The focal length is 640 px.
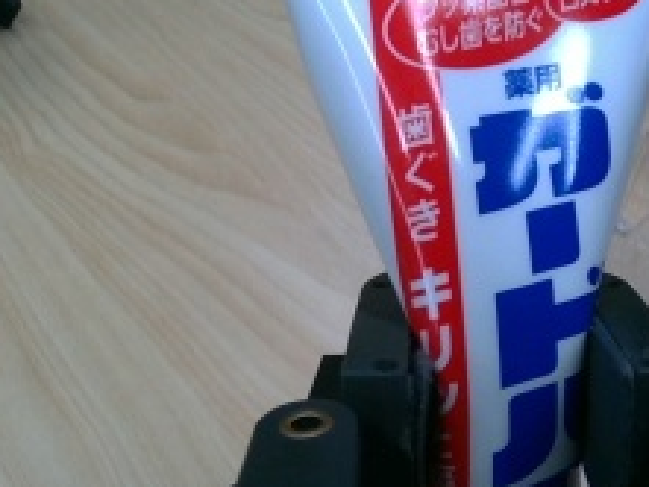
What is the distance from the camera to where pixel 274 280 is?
285 mm

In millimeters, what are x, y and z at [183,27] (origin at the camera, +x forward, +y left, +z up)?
(405, 81, 128)

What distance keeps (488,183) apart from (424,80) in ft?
0.045

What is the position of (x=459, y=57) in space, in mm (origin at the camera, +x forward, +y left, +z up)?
(70, -15, 21)

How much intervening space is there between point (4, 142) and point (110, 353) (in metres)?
0.145

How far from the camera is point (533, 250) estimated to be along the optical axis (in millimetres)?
74

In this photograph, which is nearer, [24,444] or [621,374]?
[621,374]

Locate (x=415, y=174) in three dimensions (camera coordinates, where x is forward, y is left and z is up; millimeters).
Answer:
(73, -11, 8)

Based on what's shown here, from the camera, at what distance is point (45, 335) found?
0.916ft

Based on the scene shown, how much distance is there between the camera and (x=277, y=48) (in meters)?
0.387

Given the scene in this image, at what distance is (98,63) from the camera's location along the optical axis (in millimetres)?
389

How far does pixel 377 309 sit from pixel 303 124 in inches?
10.63

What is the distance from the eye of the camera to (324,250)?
0.960ft

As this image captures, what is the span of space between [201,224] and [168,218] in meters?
0.016

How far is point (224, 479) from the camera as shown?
233 millimetres

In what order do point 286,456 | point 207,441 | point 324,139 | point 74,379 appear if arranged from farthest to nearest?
point 324,139, point 74,379, point 207,441, point 286,456

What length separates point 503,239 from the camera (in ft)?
0.241

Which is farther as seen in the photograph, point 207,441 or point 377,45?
point 207,441

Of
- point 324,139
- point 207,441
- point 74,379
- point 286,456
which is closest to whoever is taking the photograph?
point 286,456

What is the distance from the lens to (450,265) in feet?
0.244

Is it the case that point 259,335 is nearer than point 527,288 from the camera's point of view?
No

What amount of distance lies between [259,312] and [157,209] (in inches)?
3.10

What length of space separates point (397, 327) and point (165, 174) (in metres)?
0.267
